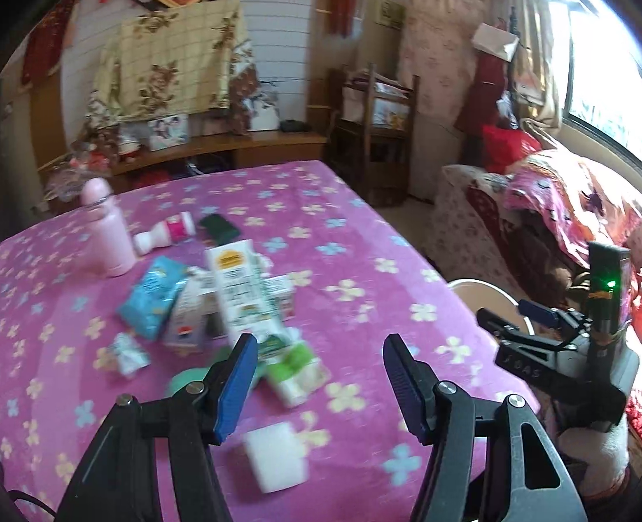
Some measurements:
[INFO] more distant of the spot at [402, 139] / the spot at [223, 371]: the spot at [402, 139]
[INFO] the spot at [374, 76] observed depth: 112.8 cm
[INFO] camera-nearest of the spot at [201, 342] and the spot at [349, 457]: the spot at [349, 457]
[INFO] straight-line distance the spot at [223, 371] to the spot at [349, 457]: 18.2 cm
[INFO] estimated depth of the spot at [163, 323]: 27.3 cm
